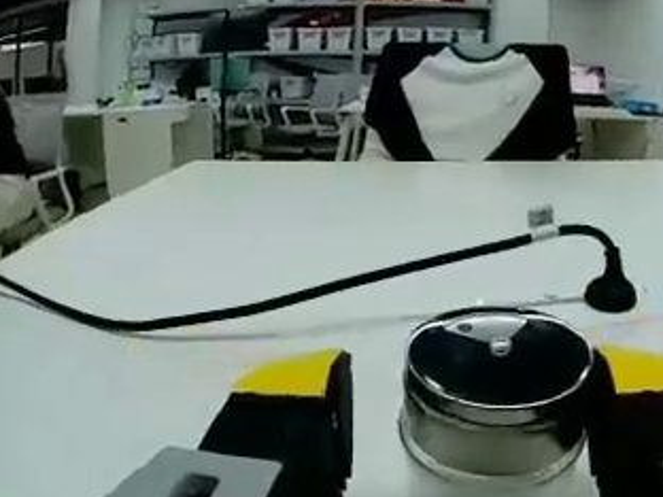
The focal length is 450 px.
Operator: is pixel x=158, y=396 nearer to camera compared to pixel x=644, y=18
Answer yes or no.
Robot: Yes.
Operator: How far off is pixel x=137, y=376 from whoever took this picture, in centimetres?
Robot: Around 35.5 cm.
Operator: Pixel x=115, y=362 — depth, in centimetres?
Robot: Around 37.6 cm.
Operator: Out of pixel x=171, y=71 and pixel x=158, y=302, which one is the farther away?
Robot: Pixel x=171, y=71.
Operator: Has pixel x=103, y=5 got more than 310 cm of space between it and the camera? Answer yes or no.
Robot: Yes.
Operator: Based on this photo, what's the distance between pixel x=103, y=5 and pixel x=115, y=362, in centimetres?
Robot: Around 558.8 cm.
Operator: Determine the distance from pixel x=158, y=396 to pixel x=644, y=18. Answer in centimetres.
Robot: Around 559.3 cm.
